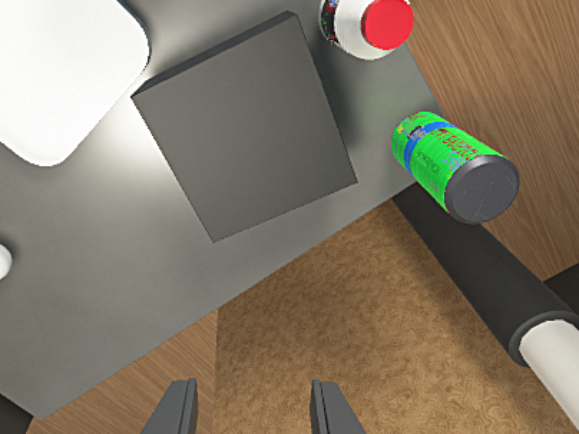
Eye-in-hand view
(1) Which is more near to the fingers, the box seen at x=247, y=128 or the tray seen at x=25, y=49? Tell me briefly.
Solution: The nearer one: the box.
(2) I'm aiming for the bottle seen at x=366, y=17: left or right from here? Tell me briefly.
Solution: The bottle seen at x=366, y=17? right.
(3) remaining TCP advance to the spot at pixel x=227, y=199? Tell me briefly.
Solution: It's 25.4 centimetres.
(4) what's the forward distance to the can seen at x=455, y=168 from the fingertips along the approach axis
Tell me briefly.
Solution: Still 20.7 centimetres.
